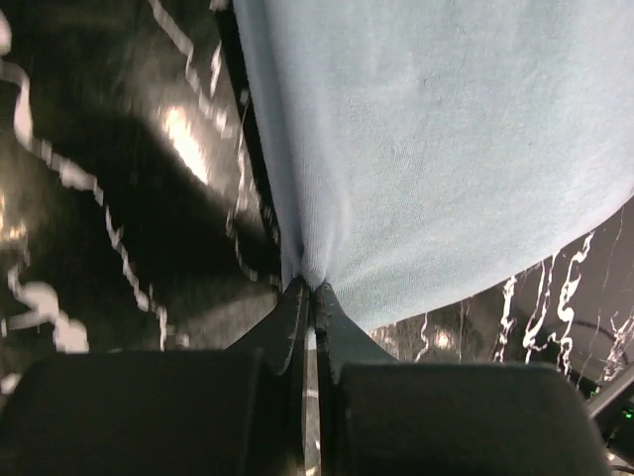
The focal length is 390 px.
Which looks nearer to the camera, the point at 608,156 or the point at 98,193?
the point at 98,193

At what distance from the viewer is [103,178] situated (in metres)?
0.11

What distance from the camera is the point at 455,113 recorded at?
0.548ft

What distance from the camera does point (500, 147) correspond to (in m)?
0.19

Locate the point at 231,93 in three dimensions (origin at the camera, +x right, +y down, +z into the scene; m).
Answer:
(-0.027, -0.045, 0.117)

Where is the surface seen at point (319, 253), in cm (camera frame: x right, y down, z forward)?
(0.0, 0.4, 14.8)

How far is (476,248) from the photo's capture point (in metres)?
0.21

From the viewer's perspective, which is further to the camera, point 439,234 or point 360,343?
point 439,234

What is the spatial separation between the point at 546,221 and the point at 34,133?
0.814 ft

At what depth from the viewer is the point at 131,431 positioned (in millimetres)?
30

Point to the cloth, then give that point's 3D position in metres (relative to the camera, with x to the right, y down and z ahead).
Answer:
(436, 139), at (0.051, -0.045, 0.168)

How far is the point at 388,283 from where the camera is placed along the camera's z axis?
0.18 m

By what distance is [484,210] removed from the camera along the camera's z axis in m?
0.20

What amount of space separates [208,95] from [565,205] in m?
0.22

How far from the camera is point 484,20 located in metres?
0.15

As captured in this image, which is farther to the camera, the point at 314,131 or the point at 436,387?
the point at 314,131

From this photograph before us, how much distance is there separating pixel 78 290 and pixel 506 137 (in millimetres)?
191
